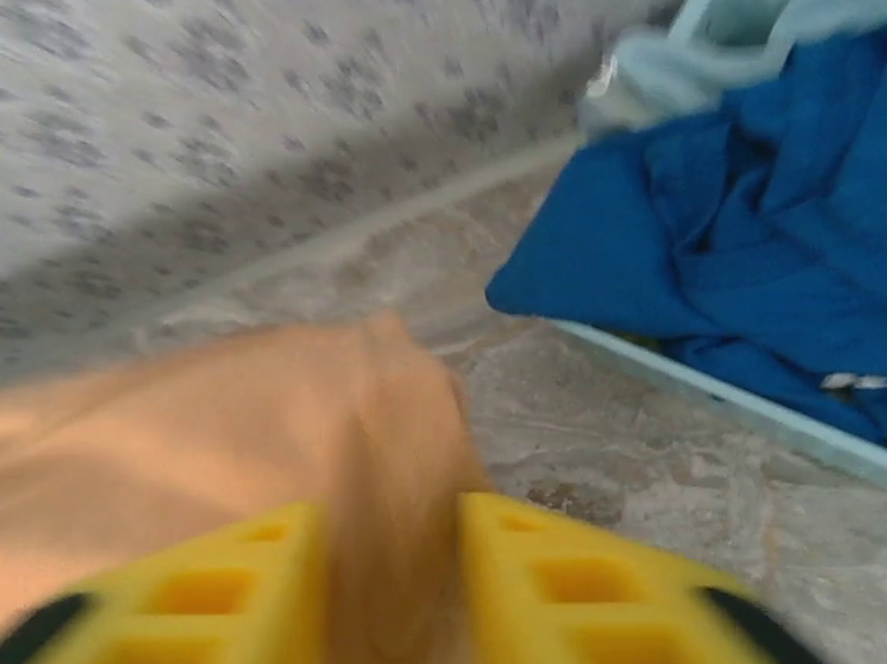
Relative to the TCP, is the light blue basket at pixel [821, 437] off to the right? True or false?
true

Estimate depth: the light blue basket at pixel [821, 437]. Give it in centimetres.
22.0 cm

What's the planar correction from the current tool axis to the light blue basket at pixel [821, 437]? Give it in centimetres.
15.7 cm right and 6.8 cm down

